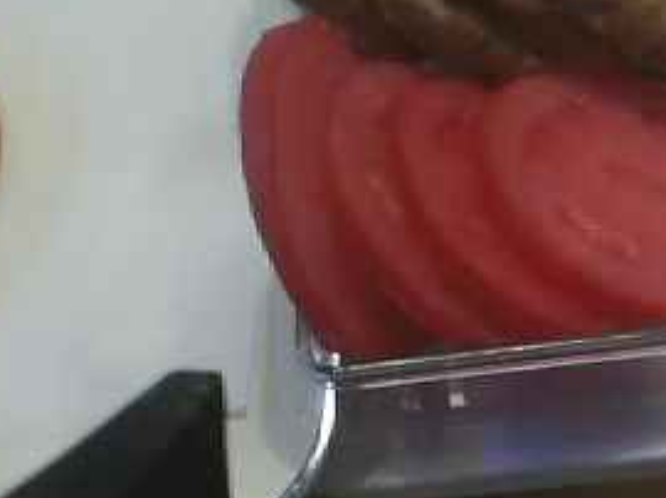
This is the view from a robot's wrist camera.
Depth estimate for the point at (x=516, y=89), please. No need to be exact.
281mm
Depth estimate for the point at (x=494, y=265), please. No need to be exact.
246mm
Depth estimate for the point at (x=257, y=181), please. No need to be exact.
248mm
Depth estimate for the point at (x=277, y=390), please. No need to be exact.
308mm
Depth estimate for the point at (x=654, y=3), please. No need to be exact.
268mm
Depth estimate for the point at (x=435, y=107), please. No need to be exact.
280mm
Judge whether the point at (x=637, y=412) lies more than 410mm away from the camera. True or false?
false
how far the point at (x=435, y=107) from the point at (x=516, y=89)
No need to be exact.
20mm
